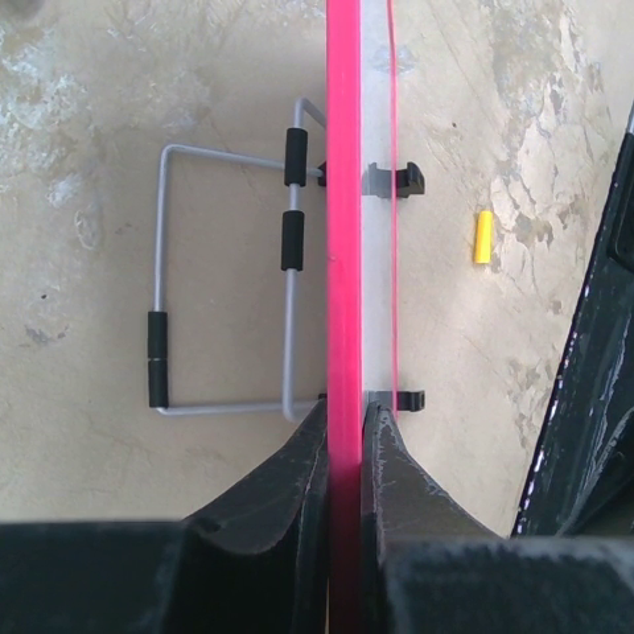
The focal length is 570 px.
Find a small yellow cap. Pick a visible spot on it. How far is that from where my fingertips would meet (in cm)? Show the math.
Where the fingertips would meet: pixel (353, 415), depth ~ 14.8 cm
Small yellow cap: pixel (481, 254), depth ~ 44.1 cm
Ahead = object depth - fingertip depth = 44.1 - 14.8 = 29.3 cm
Right of the fingertips ~ 8.3 cm
Down from the fingertips ~ -7.7 cm
Distance = sqrt(ahead**2 + right**2 + down**2) = sqrt(29.3**2 + 8.3**2 + (-7.7)**2) = 31.4 cm
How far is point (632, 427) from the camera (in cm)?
18.3
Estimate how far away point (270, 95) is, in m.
0.358
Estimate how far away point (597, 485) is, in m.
0.174
